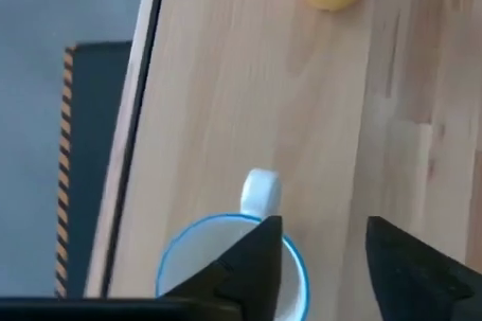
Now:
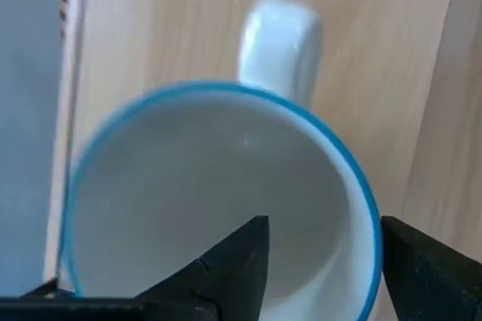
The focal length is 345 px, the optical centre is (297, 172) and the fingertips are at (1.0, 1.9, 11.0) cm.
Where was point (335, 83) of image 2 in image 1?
[293, 193]
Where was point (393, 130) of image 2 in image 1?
[330, 220]
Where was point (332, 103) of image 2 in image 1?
[291, 204]
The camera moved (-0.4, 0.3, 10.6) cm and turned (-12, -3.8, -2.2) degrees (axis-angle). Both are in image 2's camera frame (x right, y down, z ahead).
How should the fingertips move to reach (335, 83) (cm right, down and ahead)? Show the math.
In image 1: (293, 193)
Lens distortion: small
Without the rotation = (293, 193) rotated by (12, 3.8, 2.2) degrees = (317, 121)
Disparity in y = 121 - 83 = 38 px
Pixels from centre = 121 - 172 = -51 px
Depth = (focal length · move down - pixels from centre · move ahead) / disparity = (345 · 0.3 - (-51) · 10.6) / 38 = (103.5 - (-540.6)) / 38 = 644.1 / 38 = 16.9 cm
Right of the camera = (x - centre x) · depth / focal length = (335 - 297) · 16.9 / 345 = 1.9 cm
Down from the camera = (y - centre y) · depth / focal length = (83 - 172) · 16.9 / 345 = -4.4 cm
From the fingertips = (right, down, depth) - fingertips = (1.9, -4.4, 16.9) - (1.0, 1.9, 11.0) = (0.9, -6.3, 5.9) cm
Between the fingers? no
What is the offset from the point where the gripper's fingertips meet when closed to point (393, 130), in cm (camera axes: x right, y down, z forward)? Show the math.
In image 1: (330, 220)
Lens distortion: small
Without the rotation = (330, 220) rotated by (12, 3.8, 2.2) degrees = (353, 149)
Disparity in x = 353 - 393 = -40 px
Pixels from centre = 353 - 297 = 56 px
Depth = (focal length · move right - pixels from centre · move ahead) / disparity = (345 · (-0.4) - 56 · 10.6) / (-40) = (-138 - 593.6) / (-40) = -731.6 / (-40) = 18.3 cm
Right of the camera = (x - centre x) · depth / focal length = (393 - 297) · 18.3 / 345 = 5.1 cm
Down from the camera = (y - centre y) · depth / focal length = (130 - 172) · 18.3 / 345 = -2.2 cm
From the fingertips = (right, down, depth) - fingertips = (5.1, -2.2, 18.3) - (1.0, 1.9, 11.0) = (4.1, -4.1, 7.3) cm
Between the fingers? no
